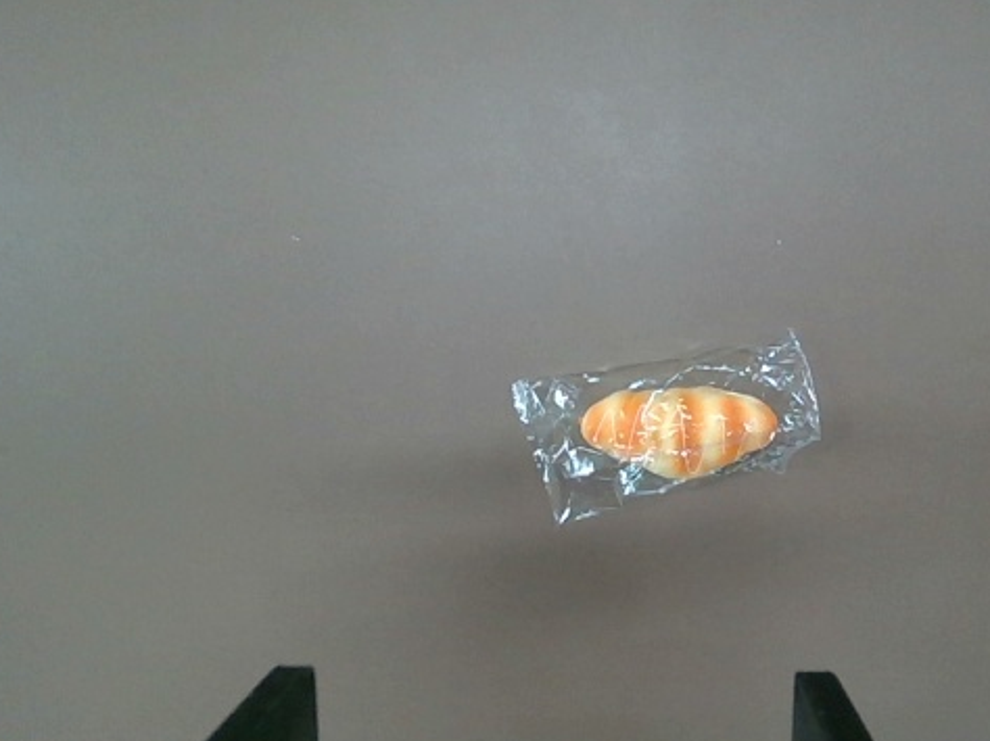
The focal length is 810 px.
Input: To pick up the wrapped bread roll located at column 677, row 428, how wide is it across? Use metres. Return JSON.
Output: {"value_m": 0.062}
Input: Could you estimate how far the wrapped bread roll located at column 677, row 428 is from the camera? Use metres. Return JSON.
Output: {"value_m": 0.527}
Input: Length of the wrapped bread roll located at column 677, row 428 (longest side)? Use metres. Return JSON.
Output: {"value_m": 0.127}
